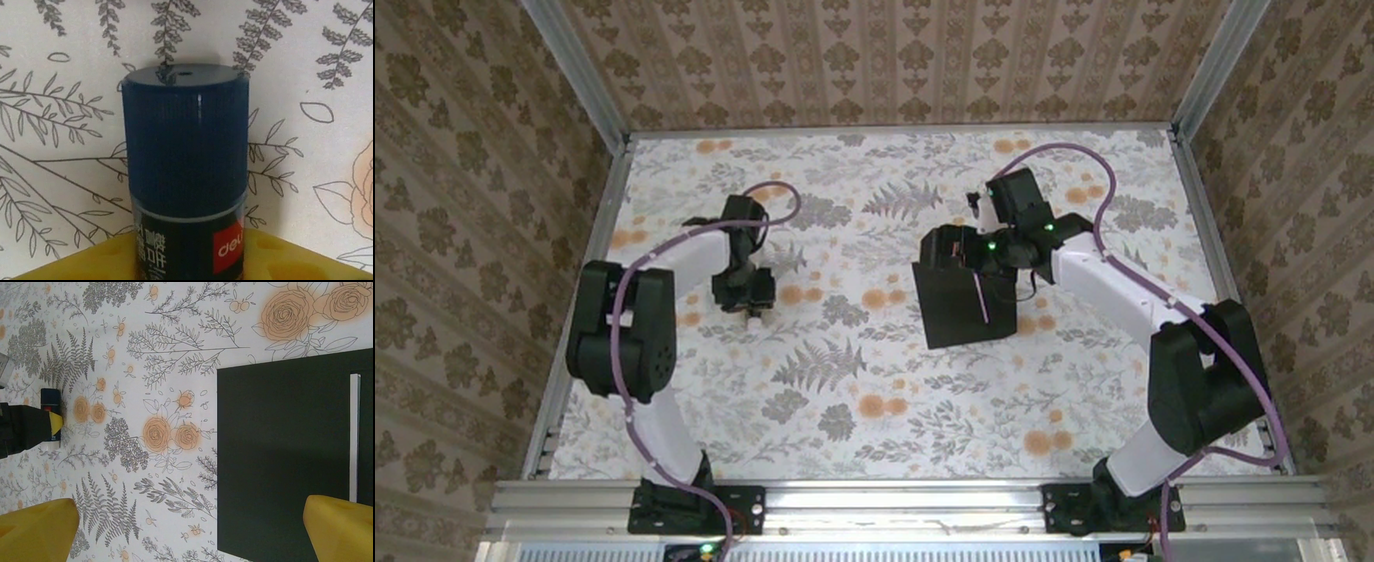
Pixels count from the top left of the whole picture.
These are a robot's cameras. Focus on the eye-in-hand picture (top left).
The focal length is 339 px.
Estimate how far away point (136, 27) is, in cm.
7.6
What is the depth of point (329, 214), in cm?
9.2
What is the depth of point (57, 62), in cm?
7.9
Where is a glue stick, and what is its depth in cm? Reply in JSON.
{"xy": [186, 176], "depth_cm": 6.4}
